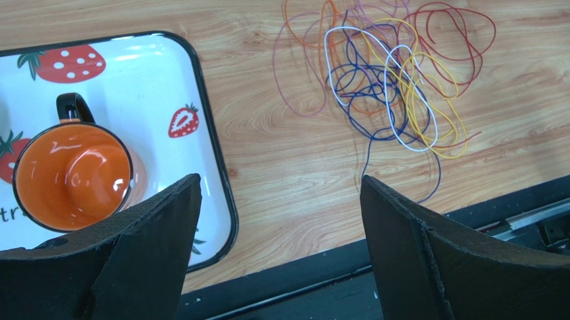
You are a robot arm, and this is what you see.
If this image were split down the middle into two tiles, which tile would hold the orange mug at (x=79, y=181), right or left?
Left.
Hit the orange mug at (x=79, y=181) from its right side, as seen in the image: would it move toward the picture's middle?
No.
